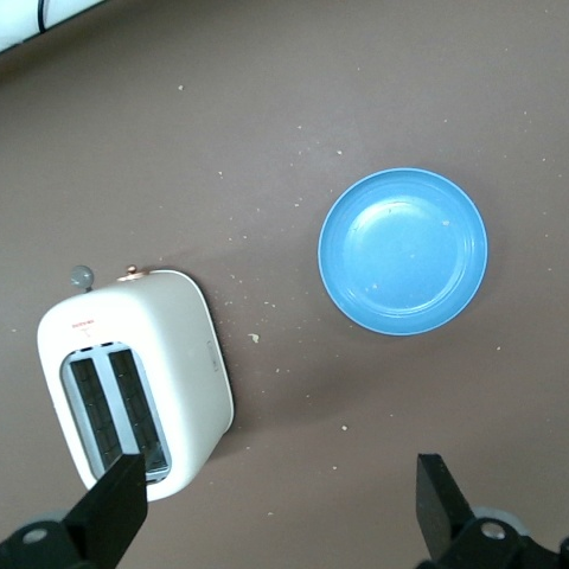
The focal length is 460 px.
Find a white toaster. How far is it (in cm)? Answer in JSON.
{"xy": [138, 382], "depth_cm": 48.5}
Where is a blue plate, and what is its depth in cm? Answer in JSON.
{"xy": [404, 237], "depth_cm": 55.9}
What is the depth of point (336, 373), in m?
0.597
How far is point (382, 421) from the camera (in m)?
0.601
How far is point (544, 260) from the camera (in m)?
0.556
